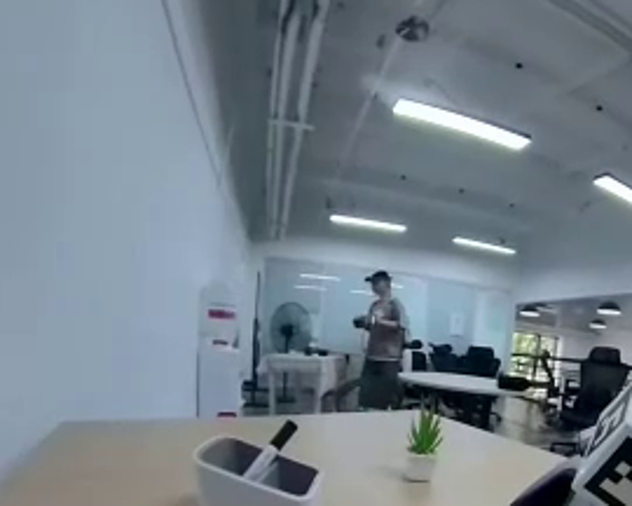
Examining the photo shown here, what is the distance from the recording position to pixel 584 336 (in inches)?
169.32

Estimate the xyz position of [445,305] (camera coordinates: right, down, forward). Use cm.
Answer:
(188.6, 69.4, 496.0)

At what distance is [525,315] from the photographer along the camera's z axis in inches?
188.85

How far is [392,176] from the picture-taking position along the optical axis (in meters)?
5.523

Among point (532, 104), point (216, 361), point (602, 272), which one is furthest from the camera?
point (602, 272)

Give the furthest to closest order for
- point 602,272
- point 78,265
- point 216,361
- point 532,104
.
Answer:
point 602,272
point 532,104
point 216,361
point 78,265

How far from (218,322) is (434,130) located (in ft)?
11.217

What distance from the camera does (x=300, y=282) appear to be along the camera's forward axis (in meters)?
5.327

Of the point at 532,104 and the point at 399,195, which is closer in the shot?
the point at 532,104

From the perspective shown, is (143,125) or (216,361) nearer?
(143,125)

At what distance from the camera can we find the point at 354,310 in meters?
5.054

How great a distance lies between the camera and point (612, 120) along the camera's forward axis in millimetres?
3333

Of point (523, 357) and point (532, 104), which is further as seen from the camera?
point (523, 357)

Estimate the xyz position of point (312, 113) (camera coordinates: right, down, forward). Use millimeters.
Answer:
(-63, -1673, 4472)

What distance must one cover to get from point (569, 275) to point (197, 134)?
16.925 ft

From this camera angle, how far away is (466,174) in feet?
16.664

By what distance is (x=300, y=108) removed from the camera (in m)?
3.139

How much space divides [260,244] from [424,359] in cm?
305.7

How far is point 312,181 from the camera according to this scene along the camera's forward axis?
19.357ft

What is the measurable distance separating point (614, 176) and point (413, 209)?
3.080 m

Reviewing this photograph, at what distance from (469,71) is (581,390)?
3409 mm

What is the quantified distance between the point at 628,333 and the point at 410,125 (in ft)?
14.028

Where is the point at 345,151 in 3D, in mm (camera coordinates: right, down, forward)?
(363, -1354, 4922)
